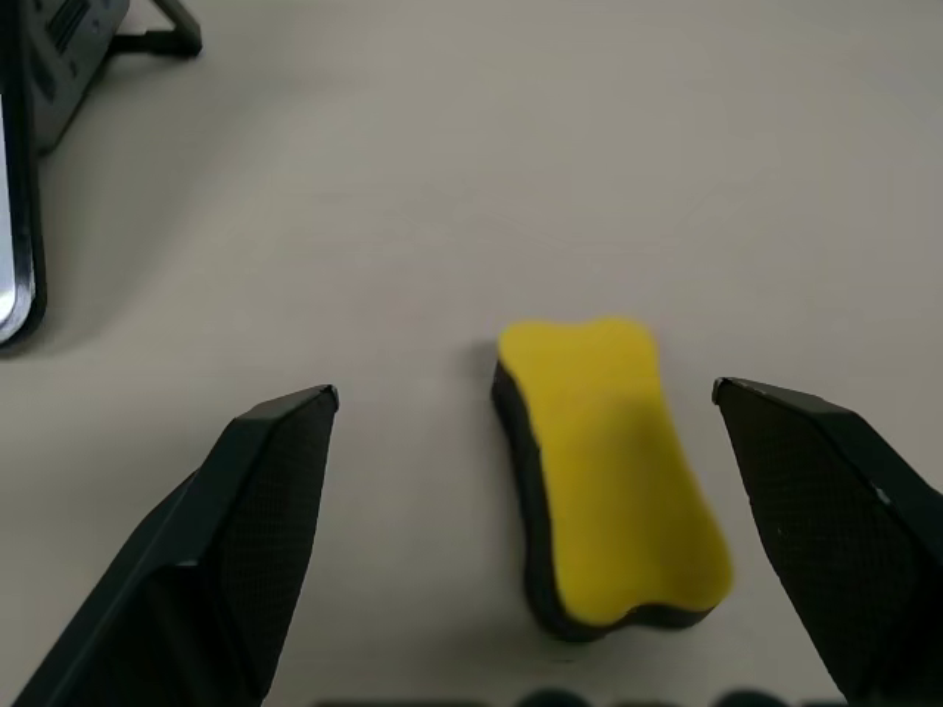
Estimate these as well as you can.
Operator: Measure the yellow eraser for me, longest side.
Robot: Around 6.6 cm, longest side.
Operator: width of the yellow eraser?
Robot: Roughly 3.5 cm.
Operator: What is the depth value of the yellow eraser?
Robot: The depth is 11.4 cm.
